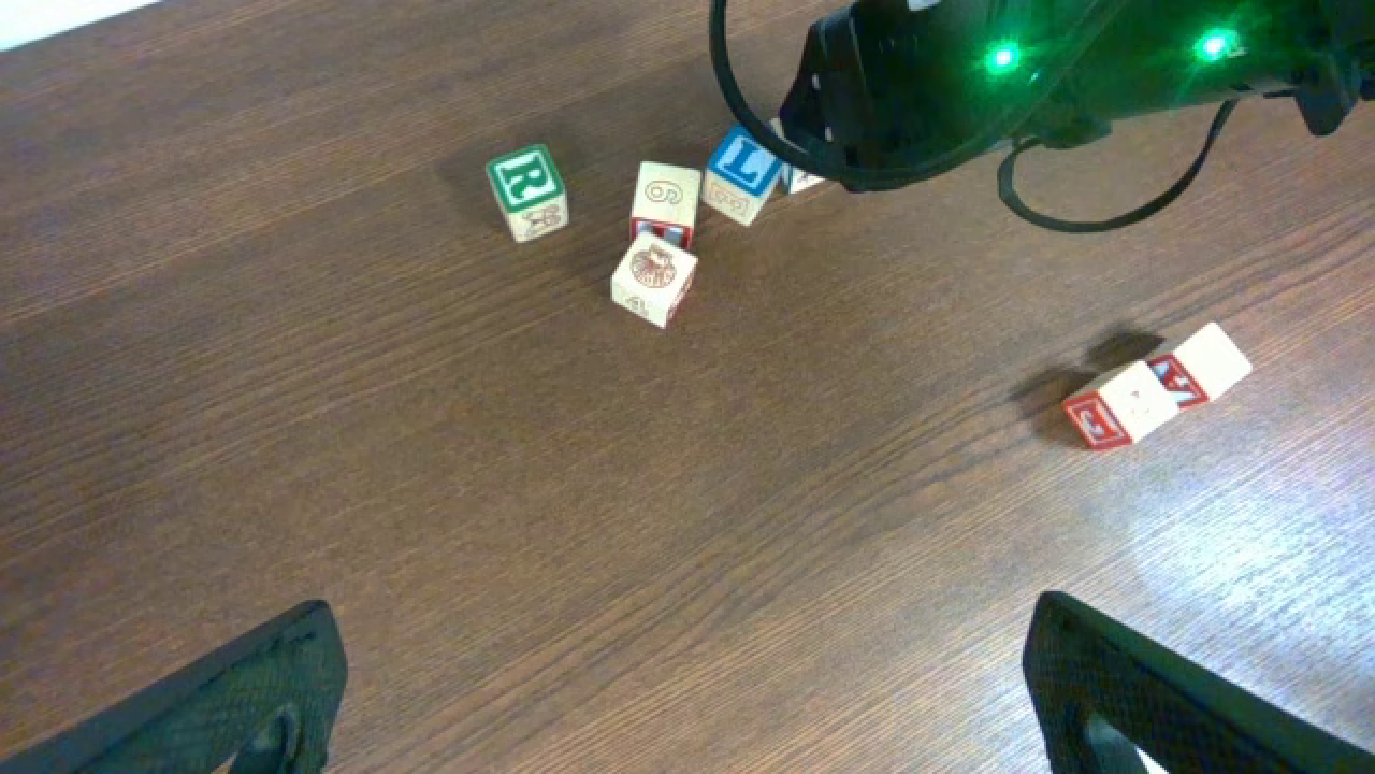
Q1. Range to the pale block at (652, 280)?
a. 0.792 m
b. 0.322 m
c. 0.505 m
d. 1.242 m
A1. b

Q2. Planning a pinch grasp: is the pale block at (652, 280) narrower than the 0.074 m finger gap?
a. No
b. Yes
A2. b

